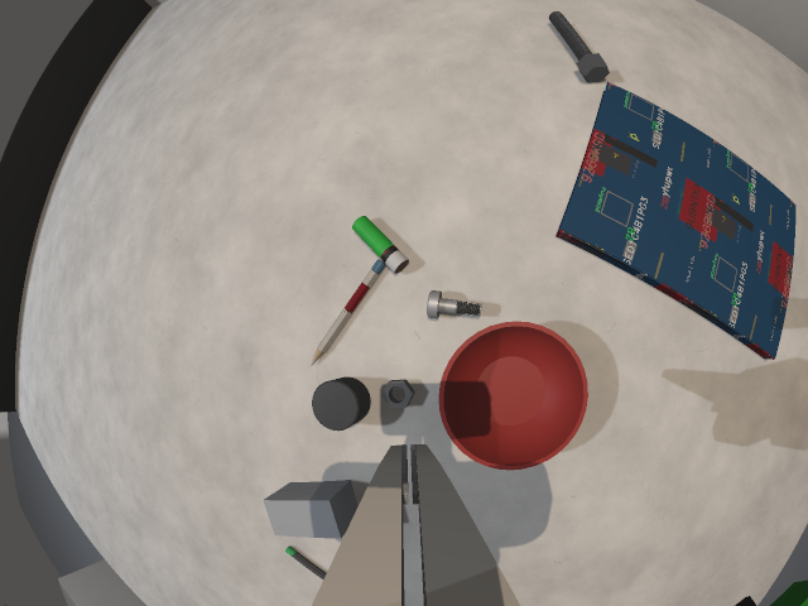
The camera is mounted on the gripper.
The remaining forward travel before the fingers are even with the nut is 133 millimeters.
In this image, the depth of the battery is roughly 243 millimeters.
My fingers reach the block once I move 65 millimeters left, 129 millimeters down and 85 millimeters forward.
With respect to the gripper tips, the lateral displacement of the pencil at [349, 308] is 40 millimeters left.
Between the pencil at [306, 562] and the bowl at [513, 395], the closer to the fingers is the bowl.
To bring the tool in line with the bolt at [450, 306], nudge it right.
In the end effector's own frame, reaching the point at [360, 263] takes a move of 33 millimeters left, 28 millimeters up and 181 millimeters forward.
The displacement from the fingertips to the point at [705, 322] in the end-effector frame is 234 millimeters right, 0 millimeters up and 104 millimeters forward.
